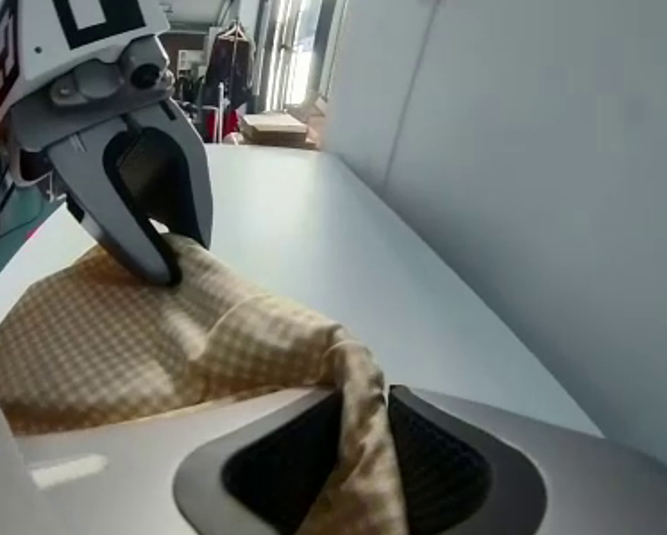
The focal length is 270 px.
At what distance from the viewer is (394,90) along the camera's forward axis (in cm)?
53.8

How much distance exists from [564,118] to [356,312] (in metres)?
0.363

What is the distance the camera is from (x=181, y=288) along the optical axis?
0.505 ft

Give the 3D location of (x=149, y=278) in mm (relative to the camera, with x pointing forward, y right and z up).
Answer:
(145, -108, -7)

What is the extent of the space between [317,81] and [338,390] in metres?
1.893

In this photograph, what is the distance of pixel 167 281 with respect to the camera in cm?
15.1

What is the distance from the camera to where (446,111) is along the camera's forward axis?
16.56 inches

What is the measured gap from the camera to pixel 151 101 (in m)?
0.140

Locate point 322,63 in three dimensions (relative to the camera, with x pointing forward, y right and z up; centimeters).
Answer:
(145.1, -9.4, 127.7)

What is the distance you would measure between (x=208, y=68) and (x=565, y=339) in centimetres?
378.3

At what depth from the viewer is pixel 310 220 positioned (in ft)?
1.474

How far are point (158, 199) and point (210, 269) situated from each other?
0.083 m

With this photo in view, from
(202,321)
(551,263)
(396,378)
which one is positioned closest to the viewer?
(202,321)

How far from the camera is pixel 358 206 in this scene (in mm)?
541

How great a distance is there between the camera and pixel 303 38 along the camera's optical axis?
65.53 inches

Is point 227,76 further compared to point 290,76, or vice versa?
point 227,76

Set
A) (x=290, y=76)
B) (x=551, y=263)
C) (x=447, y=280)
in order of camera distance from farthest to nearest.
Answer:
(x=290, y=76)
(x=447, y=280)
(x=551, y=263)

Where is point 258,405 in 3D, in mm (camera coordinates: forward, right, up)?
(88, -27, -48)

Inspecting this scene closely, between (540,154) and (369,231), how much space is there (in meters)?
0.291

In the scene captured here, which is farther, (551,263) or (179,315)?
(551,263)

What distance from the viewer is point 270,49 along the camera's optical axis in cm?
230.2

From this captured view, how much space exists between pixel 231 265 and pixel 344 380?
24.8cm

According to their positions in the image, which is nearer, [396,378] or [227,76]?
[396,378]
